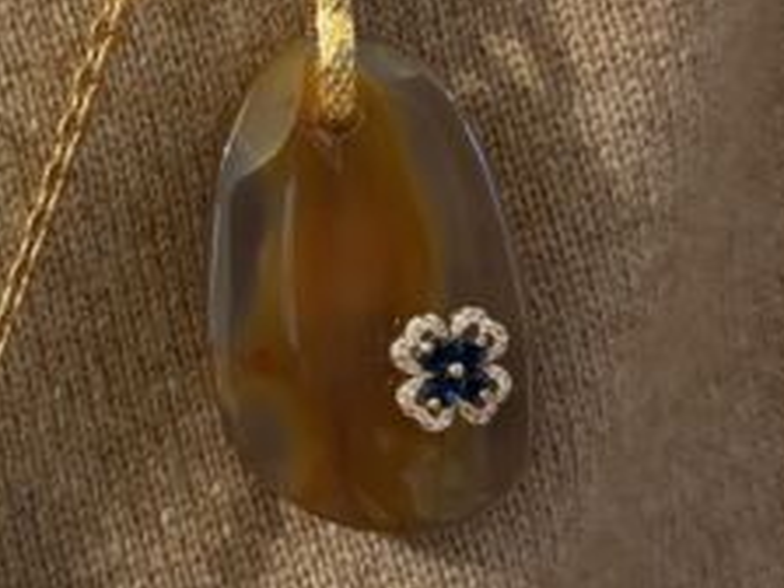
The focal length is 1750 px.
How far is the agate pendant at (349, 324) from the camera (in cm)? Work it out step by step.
Opposite edges: (364, 47), (389, 537)
Physical span ≈ 5.9 cm
Apparent span = √((389 − 364)² + (537 − 47)²) = 491 px
Distance from the camera = focal length × physical span / apparent span = 1750 × 5.9 / 491 = 21.0 cm
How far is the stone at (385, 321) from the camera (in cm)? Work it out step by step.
Opposite edges: (364, 47), (382, 535)
Physical span ≈ 5.9 cm
Apparent span = √((382 − 364)² + (535 − 47)²) = 488 px
Distance from the camera = focal length × physical span / apparent span = 1750 × 5.9 / 488 = 21.2 cm
